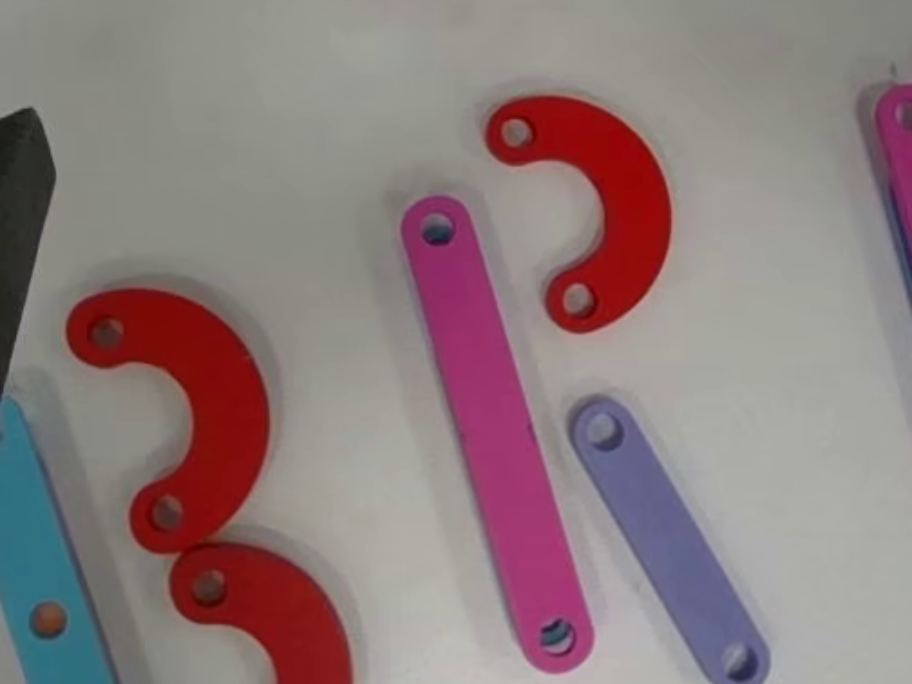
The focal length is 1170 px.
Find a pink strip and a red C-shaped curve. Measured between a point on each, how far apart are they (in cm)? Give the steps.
Pink strip: pixel (438, 228), depth ~ 32.9 cm
Red C-shaped curve: pixel (133, 324), depth ~ 31.5 cm
Gap in the image plane ~ 8.7 cm
Depth gap = 32.9 - 31.5 = 1.4 cm
Distance = sqrt(gap in the image plane**2 + depth gap**2) = sqrt(8.7**2 + 1.4**2) = 8.8 cm
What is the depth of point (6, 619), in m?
0.30
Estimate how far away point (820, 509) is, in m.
0.33
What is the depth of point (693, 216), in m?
0.34
